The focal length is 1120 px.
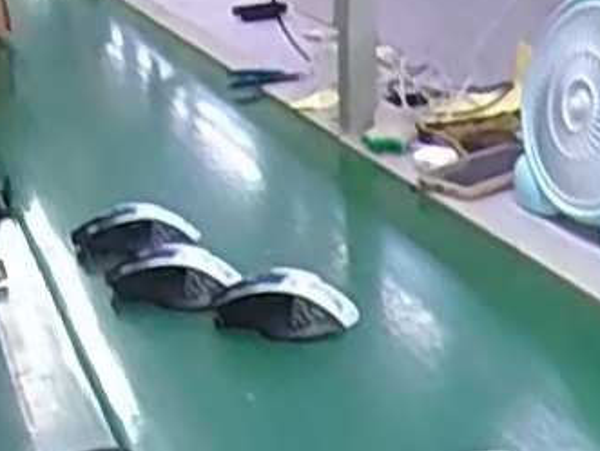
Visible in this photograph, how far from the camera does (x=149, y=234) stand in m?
1.095

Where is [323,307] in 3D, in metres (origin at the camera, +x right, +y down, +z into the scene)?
(0.019, 0.066, 0.905)

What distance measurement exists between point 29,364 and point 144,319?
12.3 centimetres

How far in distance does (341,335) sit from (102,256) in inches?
9.95

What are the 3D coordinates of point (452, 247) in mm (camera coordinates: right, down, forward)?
(168, 24, 1229)

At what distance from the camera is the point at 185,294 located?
964mm

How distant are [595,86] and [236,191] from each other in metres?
1.720

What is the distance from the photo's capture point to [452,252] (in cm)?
123.0

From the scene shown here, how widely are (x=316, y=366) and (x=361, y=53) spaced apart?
617 mm

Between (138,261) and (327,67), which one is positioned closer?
(138,261)

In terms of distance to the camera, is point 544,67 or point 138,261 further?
point 544,67

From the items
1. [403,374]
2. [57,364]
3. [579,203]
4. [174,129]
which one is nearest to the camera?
[57,364]

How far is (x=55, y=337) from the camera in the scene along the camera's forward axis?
0.873 m

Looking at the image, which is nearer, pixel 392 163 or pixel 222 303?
pixel 222 303

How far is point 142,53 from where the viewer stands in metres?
2.556

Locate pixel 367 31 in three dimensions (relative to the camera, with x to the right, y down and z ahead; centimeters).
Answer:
(8.7, -25.1, 144.1)

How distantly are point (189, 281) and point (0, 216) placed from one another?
0.974ft

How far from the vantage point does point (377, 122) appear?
1.420 metres

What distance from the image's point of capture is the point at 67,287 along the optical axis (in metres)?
1.003

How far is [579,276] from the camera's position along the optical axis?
1.051 meters

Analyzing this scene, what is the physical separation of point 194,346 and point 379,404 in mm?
163

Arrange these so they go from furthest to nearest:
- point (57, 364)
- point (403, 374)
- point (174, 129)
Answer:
point (174, 129) → point (403, 374) → point (57, 364)

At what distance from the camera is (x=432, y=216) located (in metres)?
1.236
